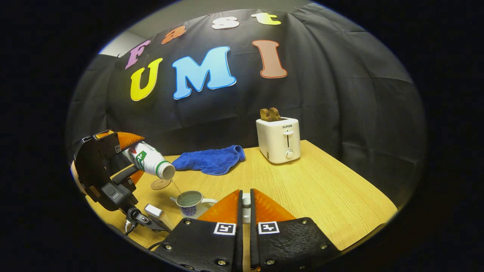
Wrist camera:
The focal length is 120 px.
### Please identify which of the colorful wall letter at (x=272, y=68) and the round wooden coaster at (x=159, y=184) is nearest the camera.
round wooden coaster

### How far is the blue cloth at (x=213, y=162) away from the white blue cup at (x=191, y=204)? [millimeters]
292

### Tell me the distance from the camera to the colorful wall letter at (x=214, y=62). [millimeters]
552

